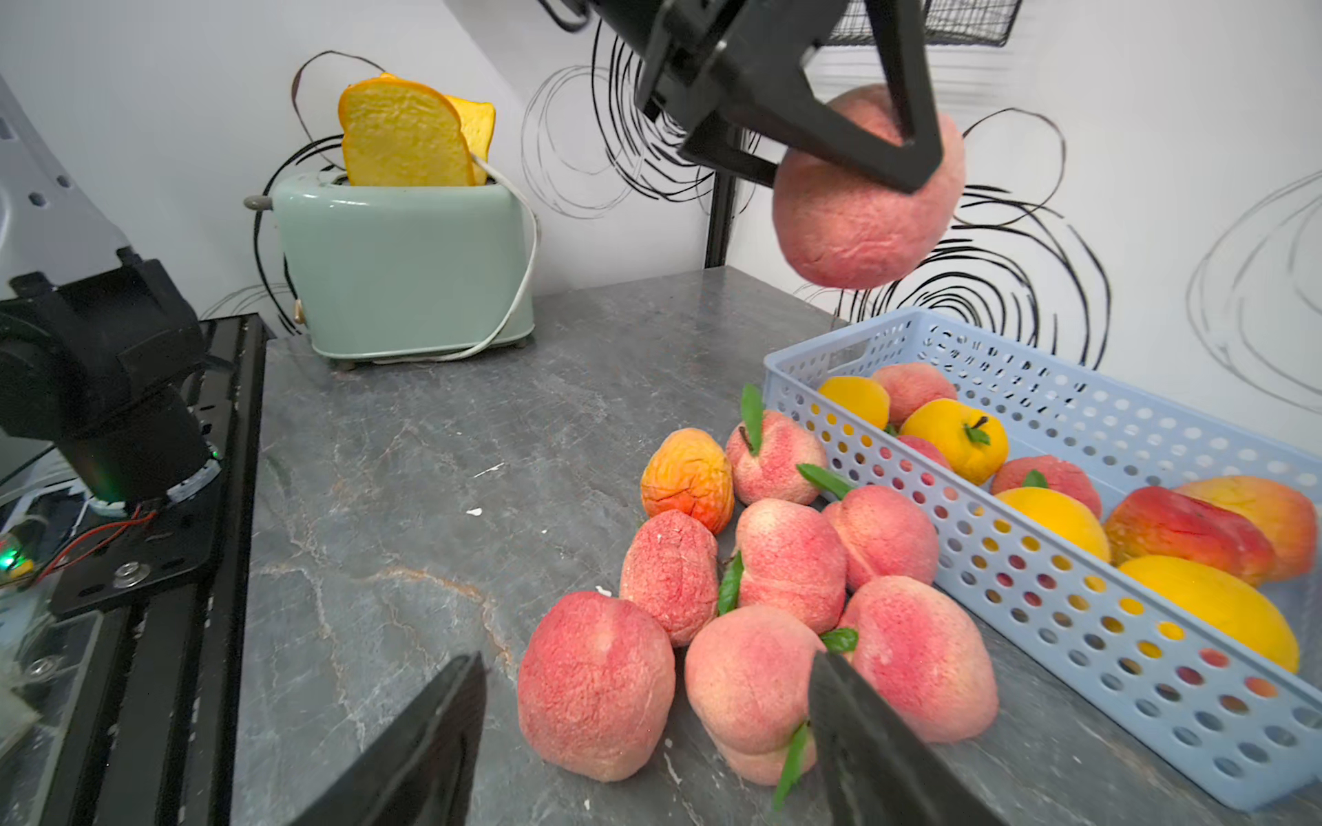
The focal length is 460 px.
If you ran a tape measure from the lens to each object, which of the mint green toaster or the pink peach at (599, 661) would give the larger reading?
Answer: the mint green toaster
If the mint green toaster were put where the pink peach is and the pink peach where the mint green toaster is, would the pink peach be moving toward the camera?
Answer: no
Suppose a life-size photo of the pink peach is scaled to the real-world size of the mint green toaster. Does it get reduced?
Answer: no
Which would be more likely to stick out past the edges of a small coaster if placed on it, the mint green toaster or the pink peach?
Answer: the mint green toaster
